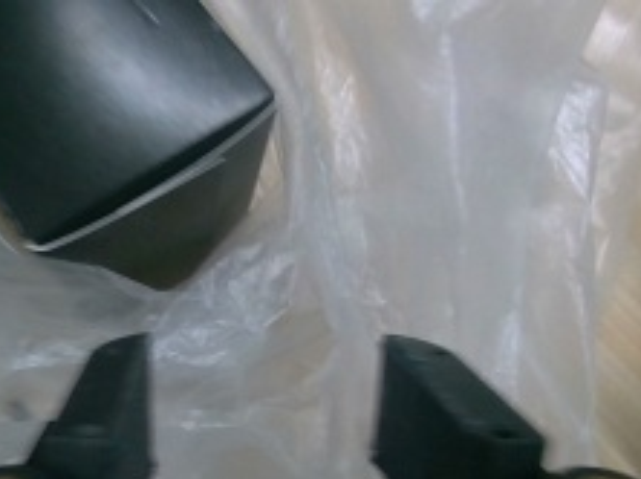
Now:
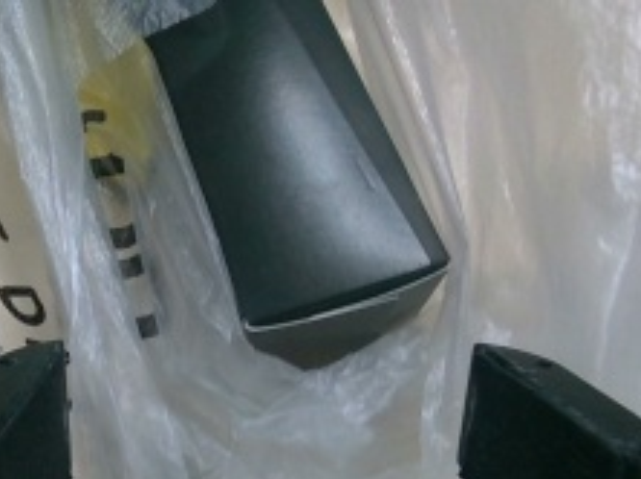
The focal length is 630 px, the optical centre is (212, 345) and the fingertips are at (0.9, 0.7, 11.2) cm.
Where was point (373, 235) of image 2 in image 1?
[169, 83]
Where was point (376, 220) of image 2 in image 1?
[169, 63]
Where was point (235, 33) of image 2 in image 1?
out of view
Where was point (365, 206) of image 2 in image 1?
[149, 48]
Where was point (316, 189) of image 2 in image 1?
[78, 38]
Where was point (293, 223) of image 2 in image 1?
[58, 91]
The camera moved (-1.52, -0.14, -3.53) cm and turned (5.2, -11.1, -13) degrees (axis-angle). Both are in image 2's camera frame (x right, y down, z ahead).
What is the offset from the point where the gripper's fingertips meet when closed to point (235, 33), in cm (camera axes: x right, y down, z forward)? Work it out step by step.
Match in image 1: out of view, so can't triangulate
Depth ≈ 16.8 cm
Right of the camera = (x - centre x) * depth / focal length = (235 - 212) * 16.8 / 630 = 0.6 cm
Down from the camera = (y - centre y) * depth / focal length = (33 - 345) * 16.8 / 630 = -8.3 cm
From the fingertips = (right, down, depth) - fingertips = (0.6, -8.3, 16.8) - (0.9, 0.7, 11.2) = (-0.3, -9.0, 5.6) cm
If I closed now, would that point be between the fingertips? no
